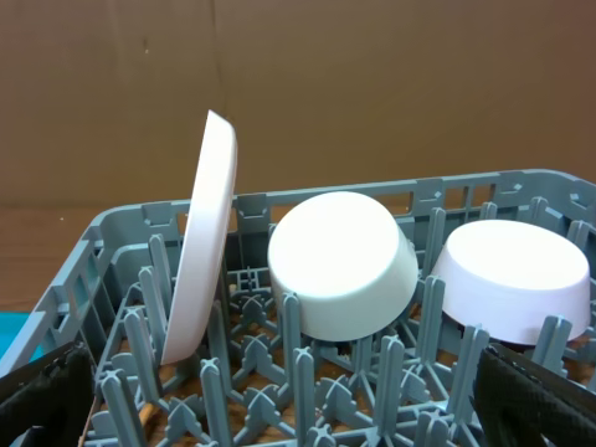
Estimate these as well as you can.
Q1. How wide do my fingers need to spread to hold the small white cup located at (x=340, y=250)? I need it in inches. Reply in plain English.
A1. To grasp the small white cup located at (x=340, y=250), the gripper must open about 3.4 inches.

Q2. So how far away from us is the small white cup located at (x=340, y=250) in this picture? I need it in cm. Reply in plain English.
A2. The z-distance from the camera to the small white cup located at (x=340, y=250) is 28.3 centimeters.

